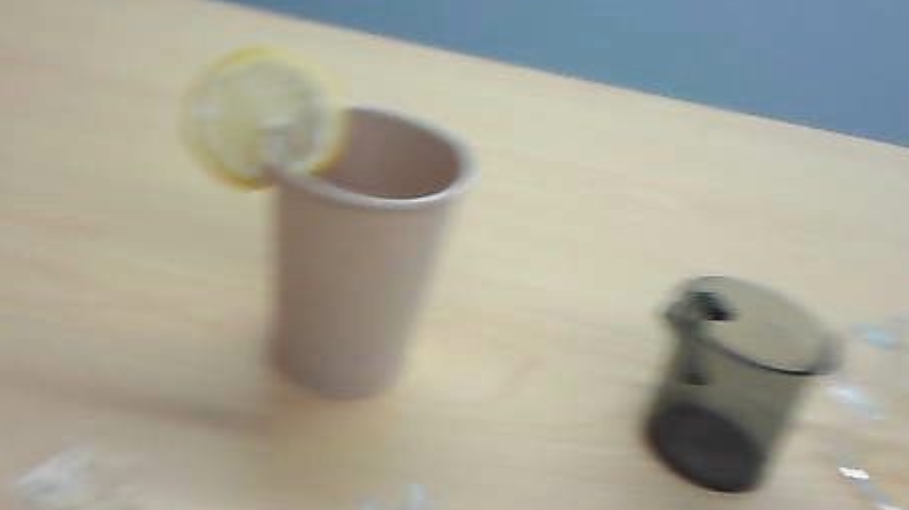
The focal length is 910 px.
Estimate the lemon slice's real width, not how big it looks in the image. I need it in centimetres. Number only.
5.2

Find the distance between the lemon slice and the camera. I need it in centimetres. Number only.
31.5

